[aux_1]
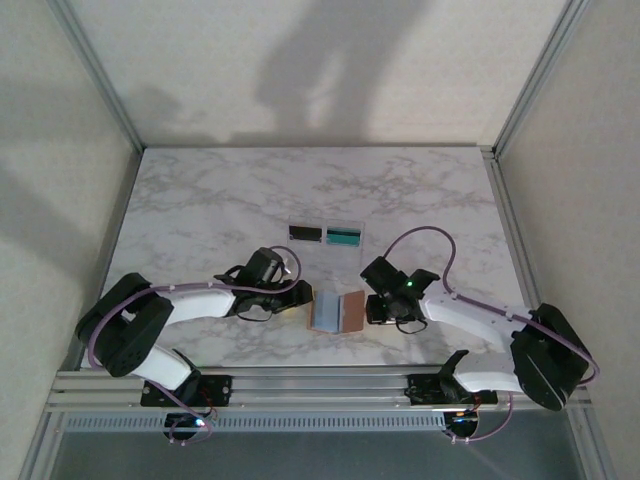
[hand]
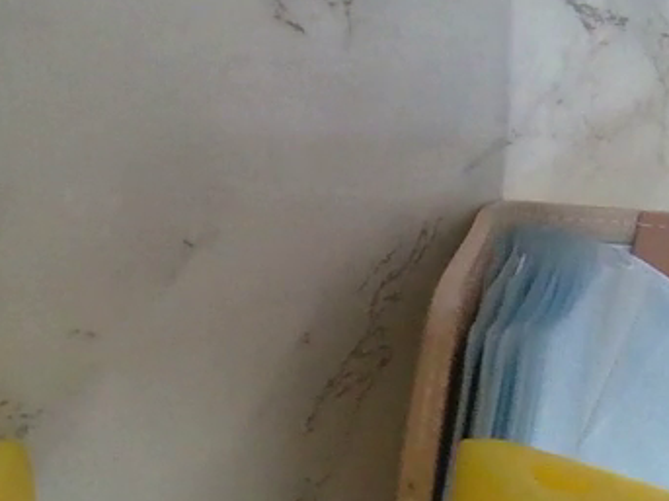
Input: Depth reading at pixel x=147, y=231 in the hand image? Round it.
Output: 4 inches.
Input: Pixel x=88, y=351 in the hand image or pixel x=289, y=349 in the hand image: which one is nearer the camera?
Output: I'd say pixel x=88, y=351 in the hand image.
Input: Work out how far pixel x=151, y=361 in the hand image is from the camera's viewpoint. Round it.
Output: 4 inches, roughly.
